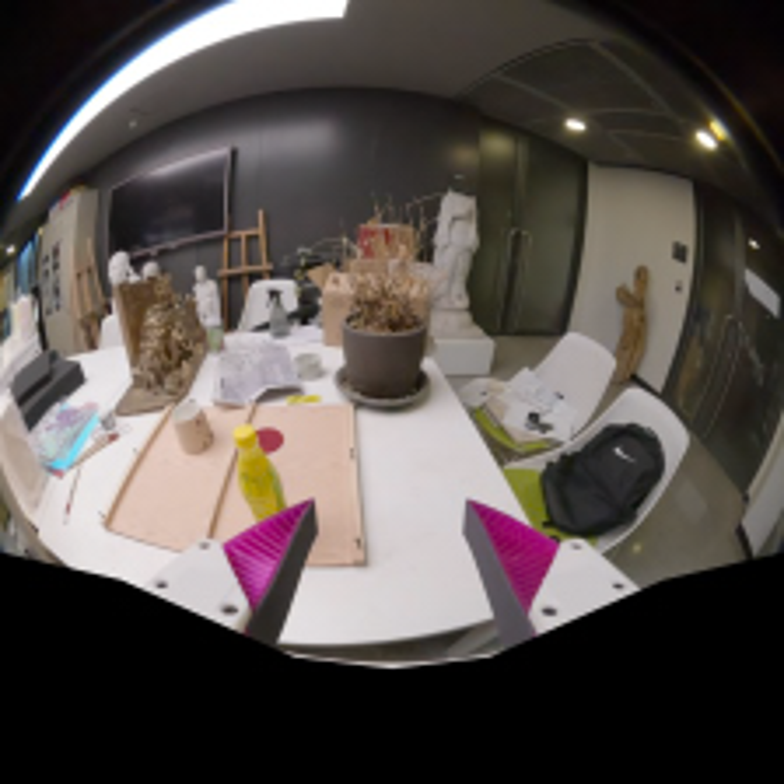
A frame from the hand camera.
Question: If you set aside whichever of the potted plant and the white statue is farther from the camera, is the white statue what remains?
A: yes
B: no
Answer: B

Question: Is there more horizontal room between the black bag at (603,484) and the left edge of the photo than between it and the right edge?
A: yes
B: no
Answer: A

